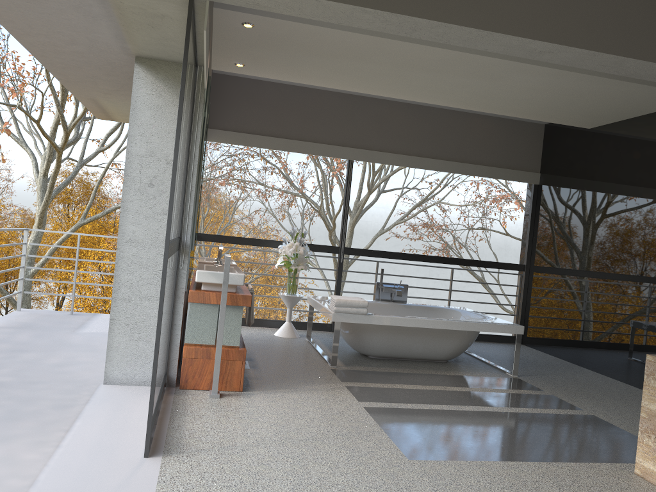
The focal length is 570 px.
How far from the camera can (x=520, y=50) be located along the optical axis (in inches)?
123

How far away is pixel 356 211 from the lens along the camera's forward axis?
20199 millimetres

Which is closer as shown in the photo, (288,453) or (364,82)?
(288,453)

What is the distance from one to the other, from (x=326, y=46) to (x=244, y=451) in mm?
3299

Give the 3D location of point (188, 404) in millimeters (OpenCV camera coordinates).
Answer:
(-916, 1080, 3735)

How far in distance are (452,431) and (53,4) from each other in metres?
3.51

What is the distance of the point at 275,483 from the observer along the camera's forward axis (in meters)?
2.69

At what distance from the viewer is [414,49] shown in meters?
4.65

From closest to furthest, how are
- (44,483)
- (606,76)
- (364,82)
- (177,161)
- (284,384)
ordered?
(44,483)
(177,161)
(284,384)
(606,76)
(364,82)

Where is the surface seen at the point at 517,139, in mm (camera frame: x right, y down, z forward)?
(2536, -1344, 7610)

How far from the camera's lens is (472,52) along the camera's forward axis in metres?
4.62

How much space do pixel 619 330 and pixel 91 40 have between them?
560 cm

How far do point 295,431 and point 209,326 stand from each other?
1.11m

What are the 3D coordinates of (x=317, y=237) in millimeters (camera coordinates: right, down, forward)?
(-161, -45, 8662)

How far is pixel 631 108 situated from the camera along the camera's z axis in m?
5.73

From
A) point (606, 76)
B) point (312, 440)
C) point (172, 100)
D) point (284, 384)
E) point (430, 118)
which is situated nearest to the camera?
point (312, 440)

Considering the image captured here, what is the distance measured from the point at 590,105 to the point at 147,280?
462 cm

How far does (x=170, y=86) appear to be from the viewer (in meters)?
4.03

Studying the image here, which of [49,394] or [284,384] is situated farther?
[284,384]

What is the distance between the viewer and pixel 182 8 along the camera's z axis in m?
3.00

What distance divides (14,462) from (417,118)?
19.5 feet

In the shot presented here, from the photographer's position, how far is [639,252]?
580 cm

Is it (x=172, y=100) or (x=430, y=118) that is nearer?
(x=172, y=100)
